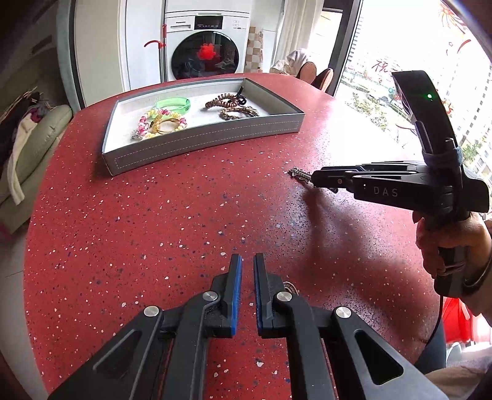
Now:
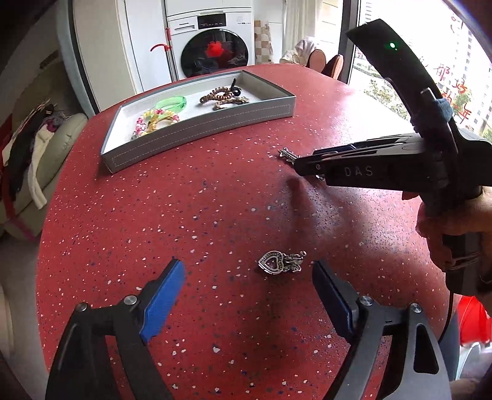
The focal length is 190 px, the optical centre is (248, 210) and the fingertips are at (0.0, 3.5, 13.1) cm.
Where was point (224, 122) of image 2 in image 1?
[237, 132]
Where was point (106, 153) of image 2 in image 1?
[108, 153]
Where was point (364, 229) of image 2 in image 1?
[370, 244]
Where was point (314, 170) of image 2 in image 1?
[336, 185]
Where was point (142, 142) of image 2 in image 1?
[151, 144]
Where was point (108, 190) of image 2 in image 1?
[108, 194]
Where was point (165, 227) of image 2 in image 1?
[188, 243]
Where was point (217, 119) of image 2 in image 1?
[231, 128]
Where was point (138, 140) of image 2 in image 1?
[146, 141]
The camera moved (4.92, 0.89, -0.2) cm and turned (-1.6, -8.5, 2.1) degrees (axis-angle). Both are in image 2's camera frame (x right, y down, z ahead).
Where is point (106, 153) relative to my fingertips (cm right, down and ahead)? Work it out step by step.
Match in image 1: (108, 153)
Lens distortion: too large to triangulate
Depth by eye: about 18.5 cm
Right of the camera: about -18.0 cm
Down from the camera: about -7.2 cm
Offset = (right, down, depth) - fingertips = (-18.0, -7.2, 18.5) - (0.0, 3.5, 13.1) = (-18.0, -10.7, 5.4) cm
Between the fingers? no
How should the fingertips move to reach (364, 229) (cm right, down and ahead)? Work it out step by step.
Match in image 1: (370, 244)
Lens distortion: too large to triangulate
Depth by eye: about 15.5 cm
Right of the camera: about 11.0 cm
Down from the camera: about 1.8 cm
Offset = (right, down, depth) - fingertips = (11.0, 1.8, 15.5) - (0.0, 3.5, 13.1) = (11.0, -1.7, 2.4) cm
Between the fingers? no
